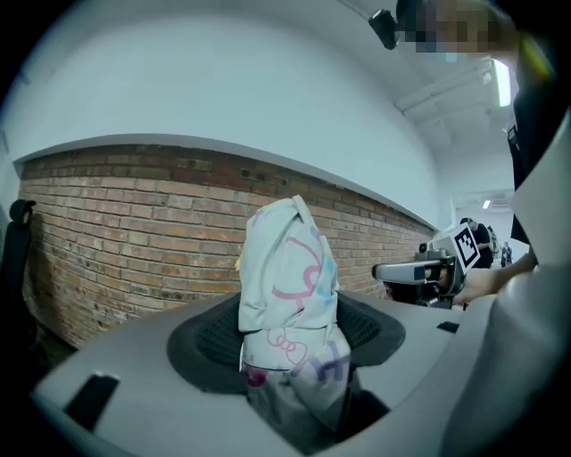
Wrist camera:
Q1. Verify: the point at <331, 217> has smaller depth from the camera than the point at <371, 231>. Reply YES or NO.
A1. YES

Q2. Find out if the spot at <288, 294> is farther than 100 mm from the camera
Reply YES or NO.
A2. NO

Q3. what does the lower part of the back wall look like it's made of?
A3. brick

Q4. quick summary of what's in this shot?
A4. A fisheye view of a pale bundled cloth with colorful markings in front of a black basket-like container on a light surface, with a brick and white wall behind and a person at the right near a handheld device with a black-and-white square marker.

